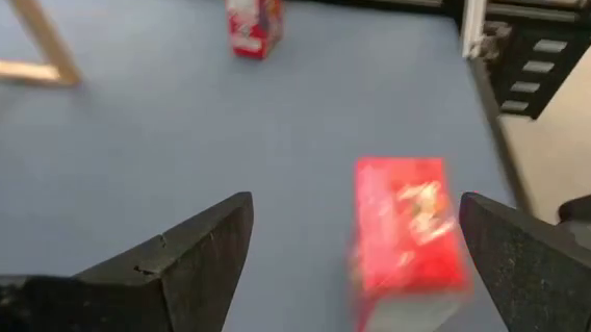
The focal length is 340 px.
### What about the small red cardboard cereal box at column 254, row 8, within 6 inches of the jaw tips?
no

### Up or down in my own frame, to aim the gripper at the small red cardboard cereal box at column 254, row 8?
up

